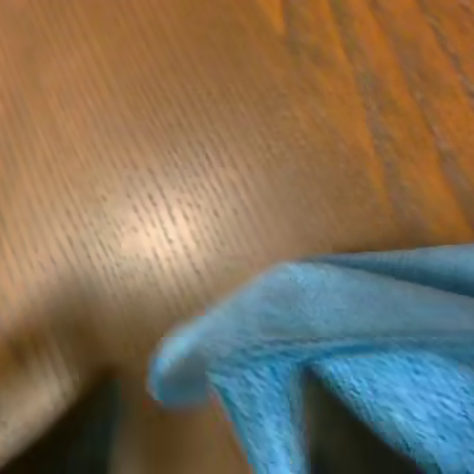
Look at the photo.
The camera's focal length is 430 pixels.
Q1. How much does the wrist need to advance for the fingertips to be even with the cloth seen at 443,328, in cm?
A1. 4.1 cm.

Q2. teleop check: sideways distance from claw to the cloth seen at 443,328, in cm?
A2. 7.8 cm right.

